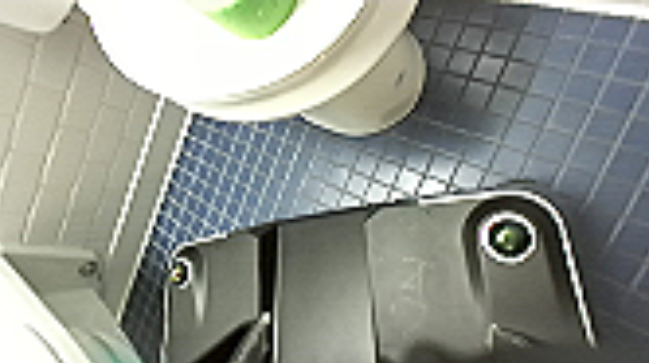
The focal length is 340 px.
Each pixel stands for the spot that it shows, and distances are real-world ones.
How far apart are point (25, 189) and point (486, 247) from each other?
0.954 metres

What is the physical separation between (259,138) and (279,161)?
0.096 meters

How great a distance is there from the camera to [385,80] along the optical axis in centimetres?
59.2

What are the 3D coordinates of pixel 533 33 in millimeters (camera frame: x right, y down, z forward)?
(390, -277, 648)

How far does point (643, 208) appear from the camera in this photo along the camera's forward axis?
555 mm

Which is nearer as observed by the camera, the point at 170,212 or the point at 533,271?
the point at 533,271

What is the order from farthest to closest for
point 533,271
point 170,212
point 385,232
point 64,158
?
point 170,212 > point 64,158 > point 385,232 > point 533,271

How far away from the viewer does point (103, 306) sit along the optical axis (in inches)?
40.71

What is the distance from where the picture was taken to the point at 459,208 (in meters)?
0.437

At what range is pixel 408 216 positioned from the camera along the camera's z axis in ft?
1.517

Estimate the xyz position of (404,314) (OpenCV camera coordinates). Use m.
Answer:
(0.103, 0.172, 0.440)

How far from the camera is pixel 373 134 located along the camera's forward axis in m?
0.776

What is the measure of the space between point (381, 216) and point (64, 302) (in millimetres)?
993

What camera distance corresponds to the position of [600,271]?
57.2 cm

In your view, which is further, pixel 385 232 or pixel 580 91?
pixel 580 91

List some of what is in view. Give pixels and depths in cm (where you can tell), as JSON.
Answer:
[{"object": "bright green sponge", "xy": [252, 9]}, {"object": "floor", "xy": [435, 146], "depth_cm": 71.1}, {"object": "lid", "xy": [154, 37], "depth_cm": 44.1}]

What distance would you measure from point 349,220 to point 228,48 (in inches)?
12.18

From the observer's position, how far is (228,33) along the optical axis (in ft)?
1.162
